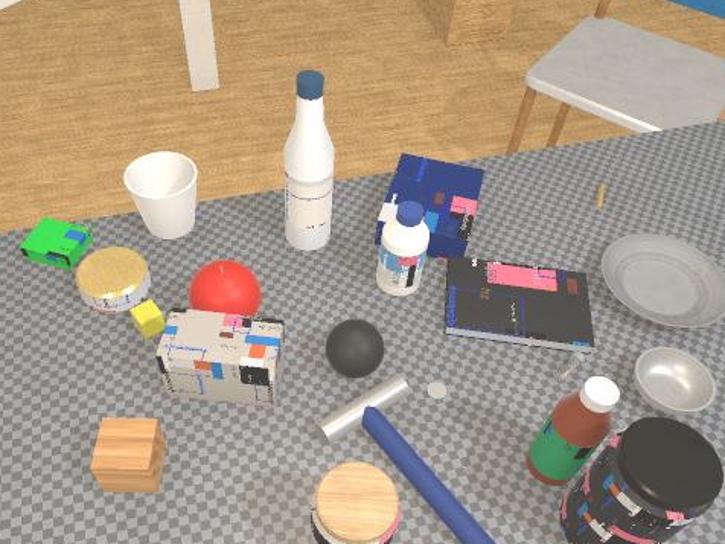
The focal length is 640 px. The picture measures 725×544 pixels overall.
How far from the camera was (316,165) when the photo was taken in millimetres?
762

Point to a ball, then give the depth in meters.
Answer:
(355,348), 0.685 meters

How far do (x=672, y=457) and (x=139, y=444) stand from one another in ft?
1.544

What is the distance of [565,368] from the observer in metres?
0.750

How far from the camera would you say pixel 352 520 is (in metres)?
0.515

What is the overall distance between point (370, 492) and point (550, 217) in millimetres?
549

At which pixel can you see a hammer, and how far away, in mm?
(447, 508), 609 mm

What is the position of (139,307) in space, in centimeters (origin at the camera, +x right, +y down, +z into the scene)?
(-26.2, 4.1, 74.1)

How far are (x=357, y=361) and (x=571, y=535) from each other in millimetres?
270

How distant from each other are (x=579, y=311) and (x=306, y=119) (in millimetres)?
399

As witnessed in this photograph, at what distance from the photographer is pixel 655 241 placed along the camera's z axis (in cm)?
89.5

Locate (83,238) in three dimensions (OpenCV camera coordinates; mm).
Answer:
(-362, -43, 822)

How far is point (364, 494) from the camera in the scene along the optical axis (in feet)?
1.745

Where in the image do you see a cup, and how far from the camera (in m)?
(163, 182), 0.871 m

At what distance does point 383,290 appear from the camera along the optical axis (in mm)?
824

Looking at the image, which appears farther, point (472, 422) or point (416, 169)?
point (416, 169)

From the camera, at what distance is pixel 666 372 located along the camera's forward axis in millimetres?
764

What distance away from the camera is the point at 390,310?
803 mm

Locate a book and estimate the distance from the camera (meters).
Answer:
[518,305], 0.804 meters
